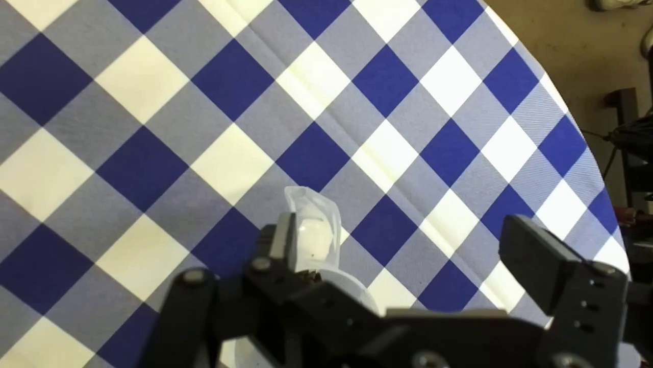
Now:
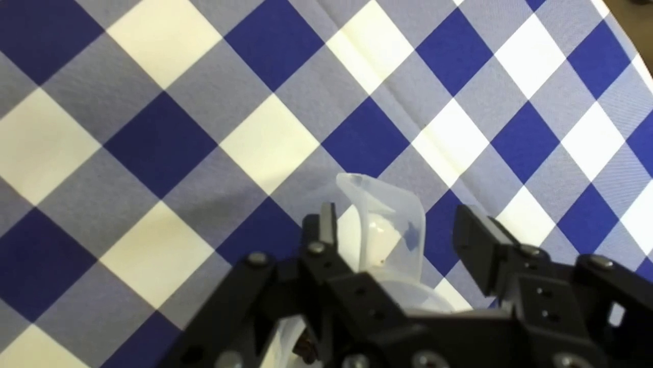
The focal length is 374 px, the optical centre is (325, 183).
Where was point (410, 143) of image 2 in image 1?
[350, 158]
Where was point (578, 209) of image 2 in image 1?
[498, 207]
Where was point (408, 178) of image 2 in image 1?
[349, 187]
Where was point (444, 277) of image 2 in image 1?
[384, 268]
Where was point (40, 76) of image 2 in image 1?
[42, 118]
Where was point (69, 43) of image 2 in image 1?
[65, 91]
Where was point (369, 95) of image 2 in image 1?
[314, 120]
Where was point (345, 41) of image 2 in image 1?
[292, 77]
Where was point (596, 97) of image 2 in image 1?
[509, 112]
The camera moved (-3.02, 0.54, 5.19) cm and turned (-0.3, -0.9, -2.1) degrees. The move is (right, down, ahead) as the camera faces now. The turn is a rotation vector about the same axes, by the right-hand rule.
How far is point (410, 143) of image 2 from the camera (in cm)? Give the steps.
Same point in image 1: (350, 158)
Lens distortion: small
Corrected for the turn = (350, 158) rotated by (0.3, 0.9, 2.1) degrees = (357, 157)
Shift in x = 357 − 410 = -53 px
Pixels from centre = 357 − 325 = 32 px
Depth = (focal length × move right − pixels from centre × move ahead) / shift = (374 × (-3.02) − 32 × 5.19) / (-53) = (-1129.48 − 166.08) / (-53) = -1295.56 / (-53) = 24.4 cm
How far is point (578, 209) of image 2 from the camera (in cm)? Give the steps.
Same point in image 1: (498, 207)
Lens distortion: small
Corrected for the turn = (498, 207) rotated by (0.3, 0.9, 2.1) degrees = (504, 212)
Shift in x = 504 − 578 = -74 px
Pixels from centre = 504 − 325 = 179 px
Depth = (focal length × move right − pixels from centre × move ahead) / shift = (374 × (-3.02) − 179 × 5.19) / (-74) = (-1129.48 − 929.01) / (-74) = -2058.49 / (-74) = 27.8 cm
